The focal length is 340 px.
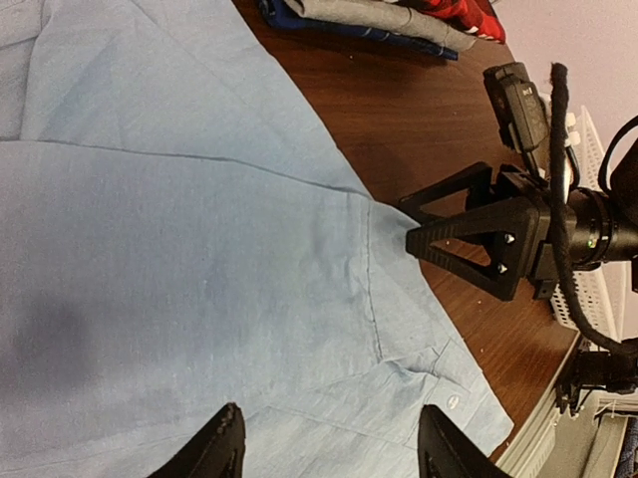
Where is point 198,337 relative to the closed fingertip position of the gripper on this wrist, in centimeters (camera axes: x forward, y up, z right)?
(6.4, 0.8, -6.6)

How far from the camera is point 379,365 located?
218mm

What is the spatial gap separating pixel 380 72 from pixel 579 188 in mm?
204

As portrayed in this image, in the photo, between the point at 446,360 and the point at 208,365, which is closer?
the point at 208,365

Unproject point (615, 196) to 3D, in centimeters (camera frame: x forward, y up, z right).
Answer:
(17.2, 3.6, 20.0)

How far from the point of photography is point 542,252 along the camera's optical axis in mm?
173

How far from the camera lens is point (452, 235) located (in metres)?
0.190

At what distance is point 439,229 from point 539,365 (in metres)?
0.347

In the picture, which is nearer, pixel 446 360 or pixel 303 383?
pixel 303 383

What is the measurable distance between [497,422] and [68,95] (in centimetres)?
43.1

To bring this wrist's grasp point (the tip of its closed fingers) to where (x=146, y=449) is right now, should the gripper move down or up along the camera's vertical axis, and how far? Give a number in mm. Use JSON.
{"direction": "down", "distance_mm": 50}

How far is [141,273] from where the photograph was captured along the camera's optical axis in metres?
0.146

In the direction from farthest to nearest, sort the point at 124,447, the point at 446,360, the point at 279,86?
the point at 446,360, the point at 279,86, the point at 124,447

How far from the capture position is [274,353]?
0.179 meters

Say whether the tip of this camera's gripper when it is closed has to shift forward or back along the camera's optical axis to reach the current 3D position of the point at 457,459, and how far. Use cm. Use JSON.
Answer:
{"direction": "back", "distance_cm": 3.2}

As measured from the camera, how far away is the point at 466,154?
0.340 metres

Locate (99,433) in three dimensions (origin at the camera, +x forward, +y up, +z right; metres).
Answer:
(0.123, -0.092, -0.113)

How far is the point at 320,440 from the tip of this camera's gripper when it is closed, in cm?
11.9

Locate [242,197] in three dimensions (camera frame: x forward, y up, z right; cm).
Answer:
(18.4, 2.9, -4.8)

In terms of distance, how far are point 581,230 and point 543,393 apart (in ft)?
1.095

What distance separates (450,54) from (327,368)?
37.5 cm

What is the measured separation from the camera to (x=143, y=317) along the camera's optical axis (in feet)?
0.471

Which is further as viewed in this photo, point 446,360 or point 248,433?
point 446,360

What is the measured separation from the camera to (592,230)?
18.4 centimetres

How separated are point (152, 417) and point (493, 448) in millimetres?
303

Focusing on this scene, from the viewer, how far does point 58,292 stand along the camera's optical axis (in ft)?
0.399

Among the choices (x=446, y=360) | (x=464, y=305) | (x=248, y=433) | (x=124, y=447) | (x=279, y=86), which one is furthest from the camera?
(x=464, y=305)
